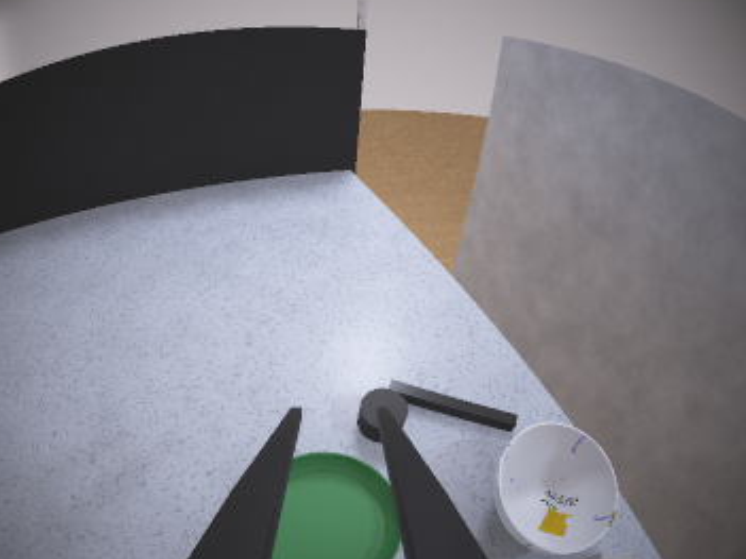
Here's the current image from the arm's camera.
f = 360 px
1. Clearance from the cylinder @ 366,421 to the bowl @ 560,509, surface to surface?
Roughly 7.6cm
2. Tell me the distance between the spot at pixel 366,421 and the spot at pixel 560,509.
Roughly 17.3cm
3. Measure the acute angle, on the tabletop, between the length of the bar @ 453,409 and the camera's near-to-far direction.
Roughly 78 deg
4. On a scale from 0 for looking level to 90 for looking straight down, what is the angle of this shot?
Roughly 37 deg
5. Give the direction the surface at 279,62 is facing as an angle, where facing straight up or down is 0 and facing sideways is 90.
Roughly 90 deg
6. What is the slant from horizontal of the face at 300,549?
Roughly 0 deg
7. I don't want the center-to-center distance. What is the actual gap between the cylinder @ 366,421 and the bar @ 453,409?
Roughly 0.7cm
